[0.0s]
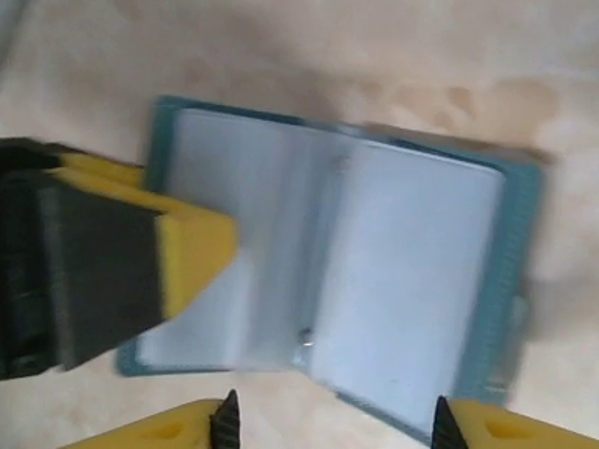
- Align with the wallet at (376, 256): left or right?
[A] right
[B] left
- A
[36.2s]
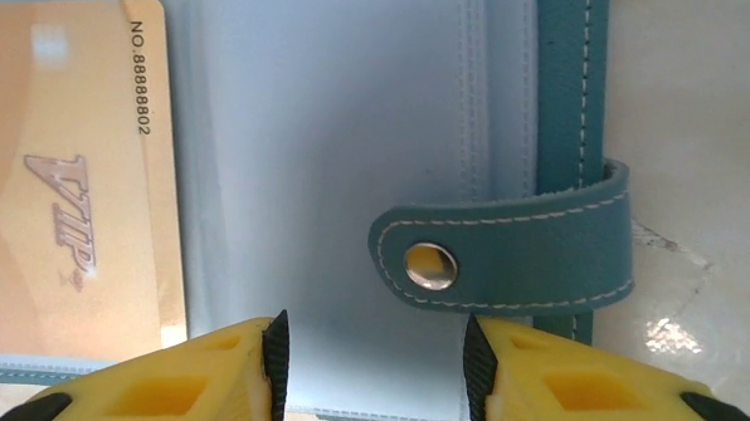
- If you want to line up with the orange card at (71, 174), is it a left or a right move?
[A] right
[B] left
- B
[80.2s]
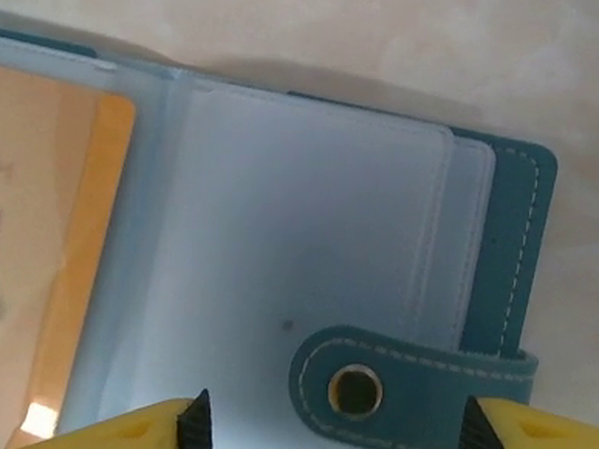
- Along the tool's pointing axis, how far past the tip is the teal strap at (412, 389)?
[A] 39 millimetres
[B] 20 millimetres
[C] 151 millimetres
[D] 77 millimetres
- B
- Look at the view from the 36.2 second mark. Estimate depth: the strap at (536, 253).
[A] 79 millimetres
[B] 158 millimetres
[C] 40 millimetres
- A
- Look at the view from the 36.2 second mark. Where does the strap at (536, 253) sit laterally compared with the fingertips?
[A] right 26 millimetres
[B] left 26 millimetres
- A
